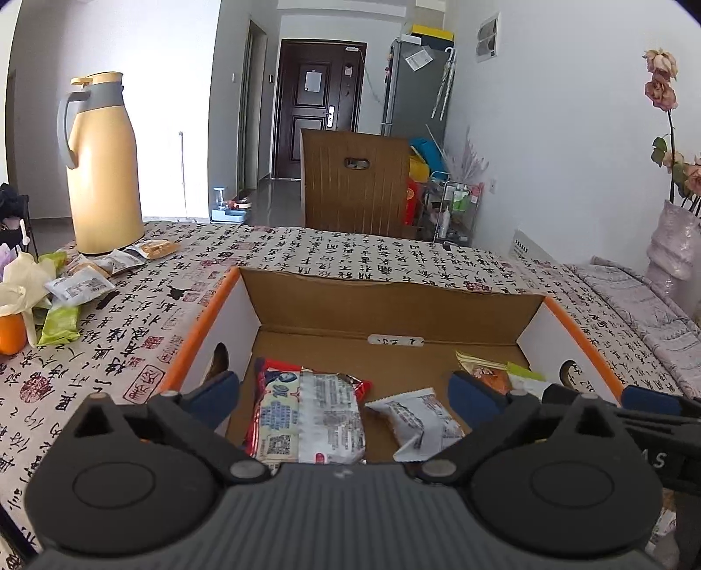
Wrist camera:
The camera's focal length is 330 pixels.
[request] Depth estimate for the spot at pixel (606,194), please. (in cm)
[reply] 79.3 cm
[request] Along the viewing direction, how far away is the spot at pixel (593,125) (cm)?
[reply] 80.3 cm
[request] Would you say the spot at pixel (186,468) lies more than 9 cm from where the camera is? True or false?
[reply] False
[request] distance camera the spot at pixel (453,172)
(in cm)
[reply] 214.0 cm
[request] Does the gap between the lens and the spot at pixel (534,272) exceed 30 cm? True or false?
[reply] True
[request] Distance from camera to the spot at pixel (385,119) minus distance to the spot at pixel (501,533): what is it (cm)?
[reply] 261.6 cm
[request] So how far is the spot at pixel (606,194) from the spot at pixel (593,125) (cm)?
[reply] 27.5 cm
